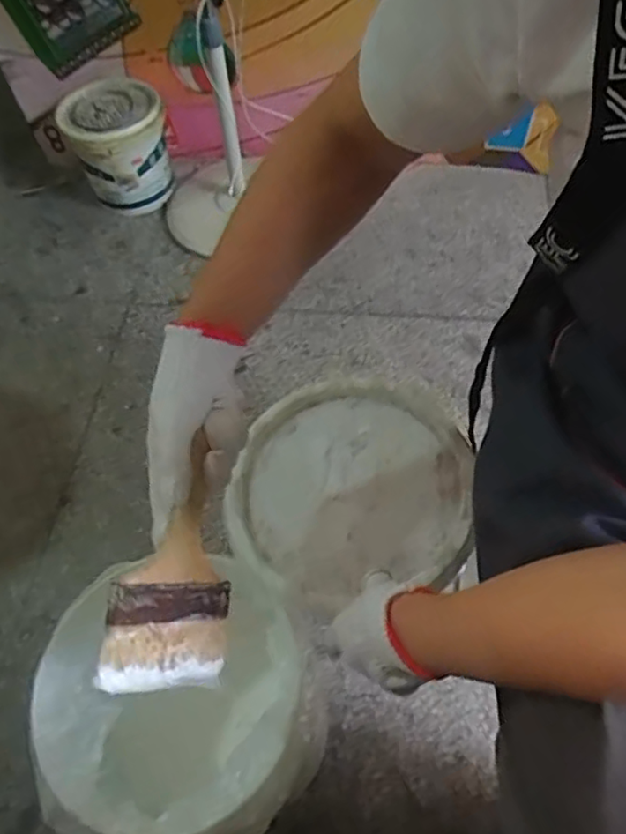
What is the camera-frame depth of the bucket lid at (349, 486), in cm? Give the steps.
Edges: (223, 500), (471, 500)
True size parallel to the image plane ~ 24.1 cm
Size in pixels = 471 - 223 = 248 px
Focal length ~ 620 px
Distance from the camera = focal length * true size / size in pixels = 620 * 24.1 / 248 = 60.2 cm
